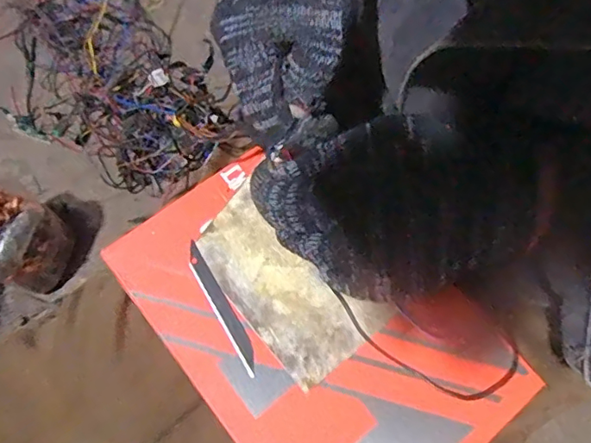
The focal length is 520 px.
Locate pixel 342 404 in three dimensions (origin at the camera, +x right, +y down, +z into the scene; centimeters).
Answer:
(2.5, 9.8, 28.2)

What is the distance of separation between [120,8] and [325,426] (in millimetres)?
787

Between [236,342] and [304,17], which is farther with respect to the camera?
[236,342]

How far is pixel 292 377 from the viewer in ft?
0.929

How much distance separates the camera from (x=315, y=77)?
0.836 feet

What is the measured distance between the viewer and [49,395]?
0.341 metres

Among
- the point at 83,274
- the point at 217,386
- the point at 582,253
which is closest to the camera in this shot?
the point at 582,253

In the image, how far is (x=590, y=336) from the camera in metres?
0.259

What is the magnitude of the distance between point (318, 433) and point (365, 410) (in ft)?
0.091

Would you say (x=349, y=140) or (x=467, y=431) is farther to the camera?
(x=467, y=431)

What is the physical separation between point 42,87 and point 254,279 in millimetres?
663

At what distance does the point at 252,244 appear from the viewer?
12.01 inches

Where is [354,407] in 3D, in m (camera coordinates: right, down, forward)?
(0.031, 0.099, 0.283)

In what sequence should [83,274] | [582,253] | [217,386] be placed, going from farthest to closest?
[83,274]
[217,386]
[582,253]

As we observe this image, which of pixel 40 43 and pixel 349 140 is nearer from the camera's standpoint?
pixel 349 140

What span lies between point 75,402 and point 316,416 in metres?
0.165

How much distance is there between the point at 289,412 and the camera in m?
0.277

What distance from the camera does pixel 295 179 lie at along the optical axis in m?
0.233

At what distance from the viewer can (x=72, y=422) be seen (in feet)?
1.107

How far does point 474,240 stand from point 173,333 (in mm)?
159

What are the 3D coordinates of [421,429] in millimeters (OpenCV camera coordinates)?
(66, 110, 283)

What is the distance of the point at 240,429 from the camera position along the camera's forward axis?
0.884 ft
